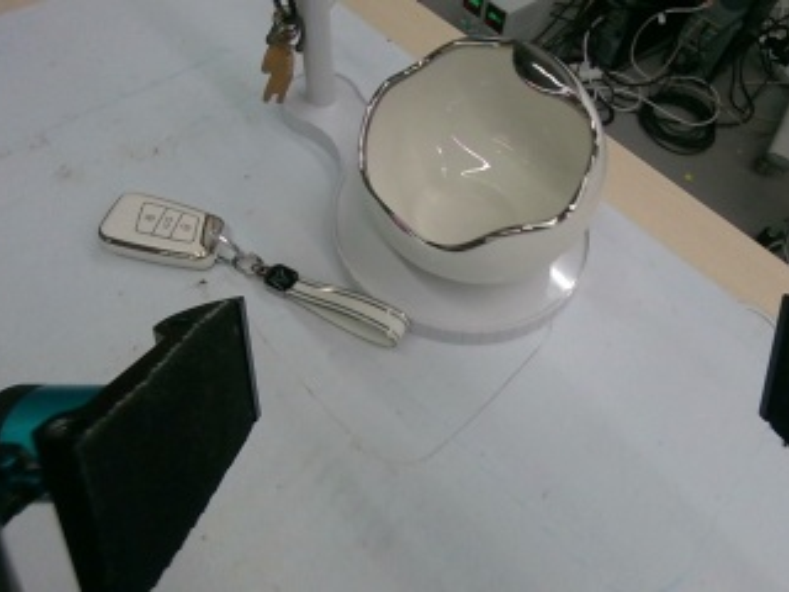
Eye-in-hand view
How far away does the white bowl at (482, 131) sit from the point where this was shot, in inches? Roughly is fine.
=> Close to 13 inches.
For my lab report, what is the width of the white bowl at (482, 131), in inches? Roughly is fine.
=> Maybe 5 inches.
